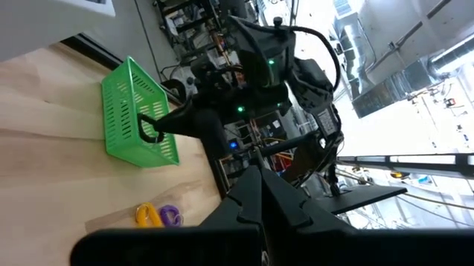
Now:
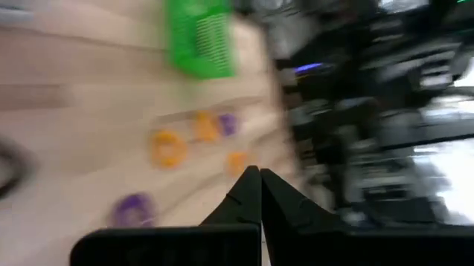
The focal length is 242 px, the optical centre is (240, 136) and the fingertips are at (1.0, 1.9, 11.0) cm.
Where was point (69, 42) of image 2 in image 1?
out of view
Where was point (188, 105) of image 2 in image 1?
[128, 199]
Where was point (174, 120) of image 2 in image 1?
[116, 220]
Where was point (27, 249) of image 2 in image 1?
out of view
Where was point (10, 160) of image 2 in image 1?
out of view
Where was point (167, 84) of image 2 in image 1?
[106, 177]
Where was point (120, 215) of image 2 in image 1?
out of view
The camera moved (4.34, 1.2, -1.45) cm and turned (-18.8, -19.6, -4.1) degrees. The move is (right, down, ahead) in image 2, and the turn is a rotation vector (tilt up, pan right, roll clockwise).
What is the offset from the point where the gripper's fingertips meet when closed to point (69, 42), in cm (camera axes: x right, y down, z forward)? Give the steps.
In image 1: out of view, so can't triangulate
Depth ≈ 21.7 cm
Right of the camera ≈ -15.5 cm
Down from the camera ≈ -8.5 cm
From the fingertips = (right, down, depth) - fingertips = (-15.5, -8.5, 21.7) - (1.0, 1.9, 11.0) = (-16.5, -10.4, 10.7) cm
Between the fingers? no
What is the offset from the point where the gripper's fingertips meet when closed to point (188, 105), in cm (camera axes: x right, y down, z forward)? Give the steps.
In image 1: (128, 199)
Lens distortion: small
Without the rotation = (128, 199) rotated by (18.8, 19.6, 4.1) degrees = (219, 111)
Parallax in x = 219 - 188 = 31 px
Pixels from centre = 219 - 240 = -21 px
Depth = (focal length · move right - pixels from centre · move ahead) / parallax = (242 · 4.34 - (-21) · (-1.45)) / 31 = (1050.28 - 30.45) / 31 = 1019.83 / 31 = 32.9 cm
Right of the camera = (x - centre x) · depth / focal length = (188 - 240) · 32.9 / 242 = -7.1 cm
Down from the camera = (y - centre y) · depth / focal length = (105 - 136) · 32.9 / 242 = -4.2 cm
From the fingertips = (right, down, depth) - fingertips = (-7.1, -4.2, 32.9) - (1.0, 1.9, 11.0) = (-8.1, -6.1, 21.9) cm
Between the fingers? no
